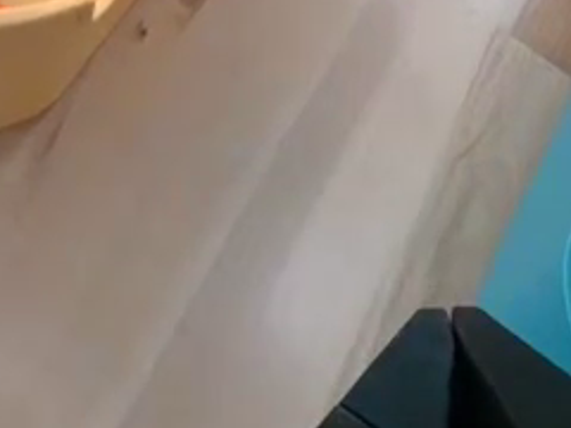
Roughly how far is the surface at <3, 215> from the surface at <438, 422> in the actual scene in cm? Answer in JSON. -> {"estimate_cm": 16.4}
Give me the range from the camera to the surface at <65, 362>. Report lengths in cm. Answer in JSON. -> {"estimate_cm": 20.0}
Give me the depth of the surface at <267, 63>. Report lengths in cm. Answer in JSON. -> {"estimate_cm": 24.8}
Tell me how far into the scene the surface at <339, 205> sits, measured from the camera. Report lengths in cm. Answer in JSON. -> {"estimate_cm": 23.7}
